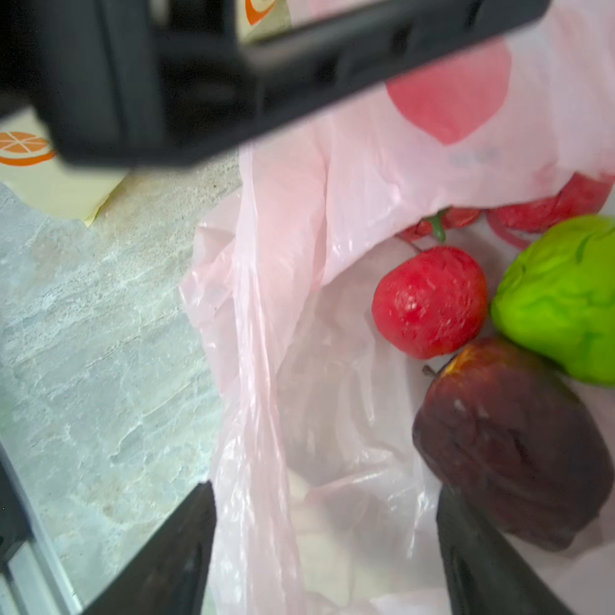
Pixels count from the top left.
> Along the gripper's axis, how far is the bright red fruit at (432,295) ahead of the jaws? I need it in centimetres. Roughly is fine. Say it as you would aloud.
ten centimetres
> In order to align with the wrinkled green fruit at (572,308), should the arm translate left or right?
right
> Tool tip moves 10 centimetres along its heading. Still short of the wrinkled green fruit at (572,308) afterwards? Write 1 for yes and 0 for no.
0
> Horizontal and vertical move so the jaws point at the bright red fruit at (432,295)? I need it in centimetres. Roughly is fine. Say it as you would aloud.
right five centimetres / up two centimetres
